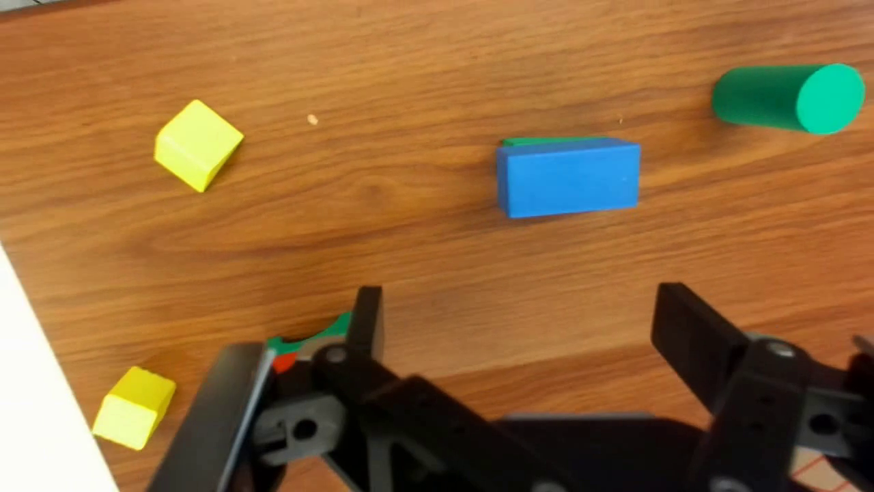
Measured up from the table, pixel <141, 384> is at 1.8 cm.
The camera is 28.9 cm above the table.
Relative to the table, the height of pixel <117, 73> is 0.0 cm.
